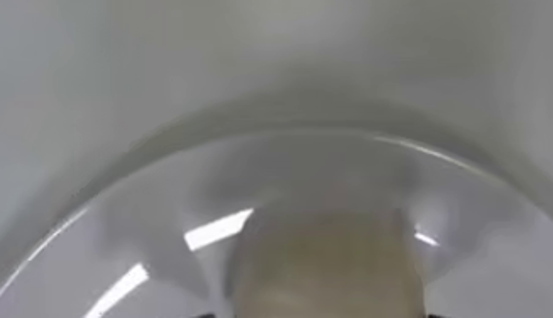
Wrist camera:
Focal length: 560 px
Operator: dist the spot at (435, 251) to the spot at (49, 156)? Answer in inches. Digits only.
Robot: 6.8
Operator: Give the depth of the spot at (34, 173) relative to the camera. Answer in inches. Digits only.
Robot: 9.7
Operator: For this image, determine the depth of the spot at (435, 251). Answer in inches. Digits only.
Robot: 9.6
